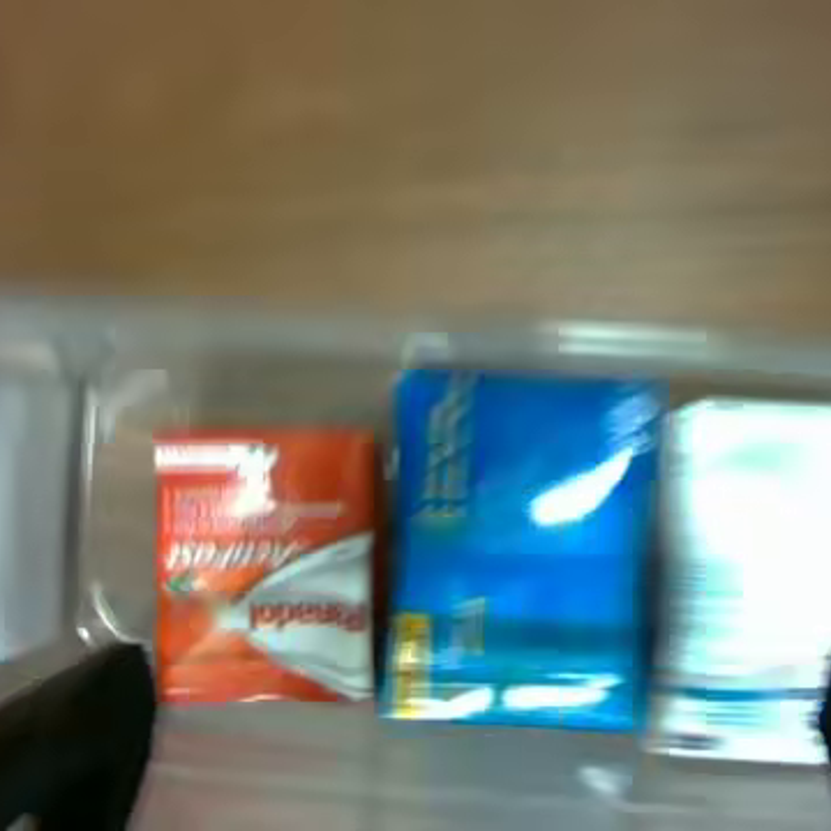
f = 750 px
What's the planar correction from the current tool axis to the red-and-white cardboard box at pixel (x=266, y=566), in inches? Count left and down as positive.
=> (2.6, 2.7)
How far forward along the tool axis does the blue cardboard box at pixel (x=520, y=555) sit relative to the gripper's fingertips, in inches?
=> 4.8
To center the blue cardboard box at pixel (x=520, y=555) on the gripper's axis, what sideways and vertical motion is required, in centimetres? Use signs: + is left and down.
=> (-1.2, 6.5)
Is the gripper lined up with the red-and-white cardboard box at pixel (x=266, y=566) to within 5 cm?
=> no
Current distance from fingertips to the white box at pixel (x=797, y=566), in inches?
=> 6.2
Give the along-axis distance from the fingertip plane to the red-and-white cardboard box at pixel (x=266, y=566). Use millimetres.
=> 119
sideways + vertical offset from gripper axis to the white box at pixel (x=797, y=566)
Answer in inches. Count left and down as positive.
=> (-3.7, 2.4)
